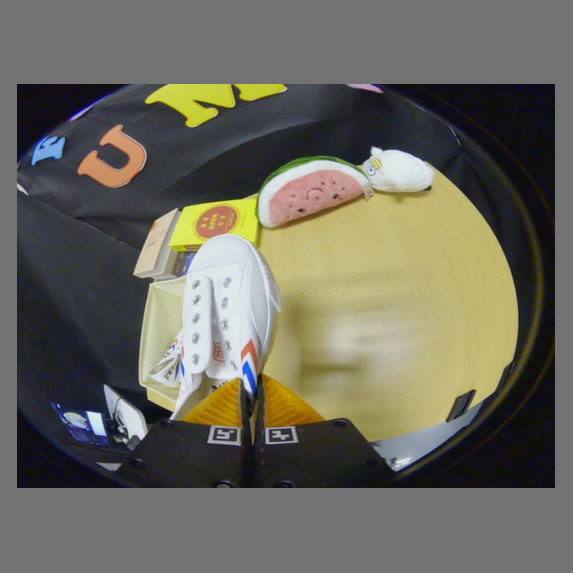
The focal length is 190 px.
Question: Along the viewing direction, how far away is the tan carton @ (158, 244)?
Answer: Around 0.52m

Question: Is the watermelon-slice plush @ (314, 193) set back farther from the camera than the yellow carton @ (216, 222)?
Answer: No

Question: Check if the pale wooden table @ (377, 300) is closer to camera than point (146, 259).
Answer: Yes

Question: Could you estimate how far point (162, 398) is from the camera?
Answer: Around 0.44m

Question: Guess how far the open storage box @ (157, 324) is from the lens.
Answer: Around 0.37m

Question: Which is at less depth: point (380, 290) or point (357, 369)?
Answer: Point (357, 369)

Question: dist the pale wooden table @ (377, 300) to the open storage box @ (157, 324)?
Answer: Around 0.48m

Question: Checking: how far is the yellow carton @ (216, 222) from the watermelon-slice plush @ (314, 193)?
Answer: Around 0.28m

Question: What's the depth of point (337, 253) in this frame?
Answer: Around 0.41m

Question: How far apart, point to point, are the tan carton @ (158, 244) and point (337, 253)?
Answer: Around 0.54m

